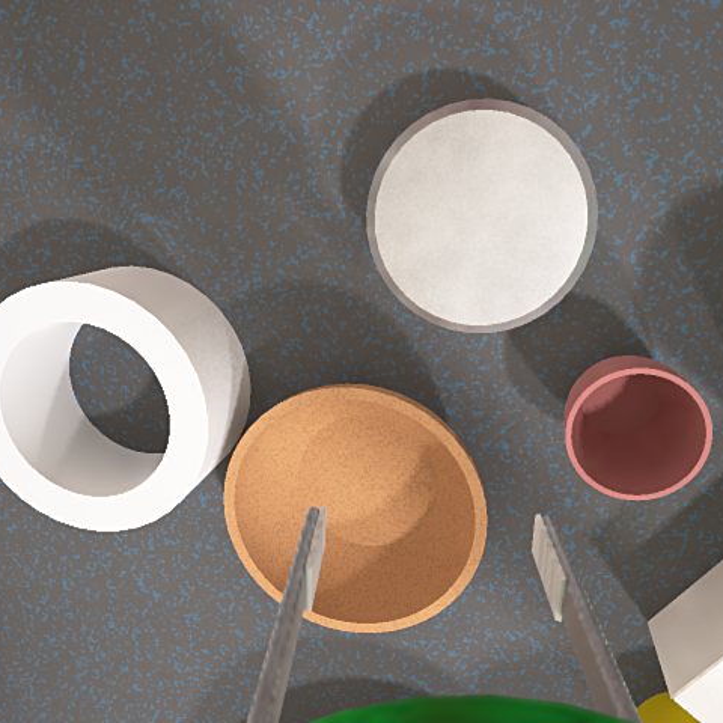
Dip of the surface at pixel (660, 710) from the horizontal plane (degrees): 84
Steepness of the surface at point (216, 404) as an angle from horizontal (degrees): 90
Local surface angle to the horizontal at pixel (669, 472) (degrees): 87
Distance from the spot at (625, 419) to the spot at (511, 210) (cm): 10.7
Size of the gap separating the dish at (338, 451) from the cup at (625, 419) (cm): 3.7
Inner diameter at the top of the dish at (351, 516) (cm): 10.3
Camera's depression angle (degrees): 71
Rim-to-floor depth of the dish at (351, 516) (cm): 3.4
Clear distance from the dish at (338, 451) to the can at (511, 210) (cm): 3.3
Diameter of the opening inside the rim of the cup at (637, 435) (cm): 4.7
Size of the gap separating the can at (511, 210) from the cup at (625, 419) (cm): 2.9
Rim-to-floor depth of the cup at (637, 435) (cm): 4.2
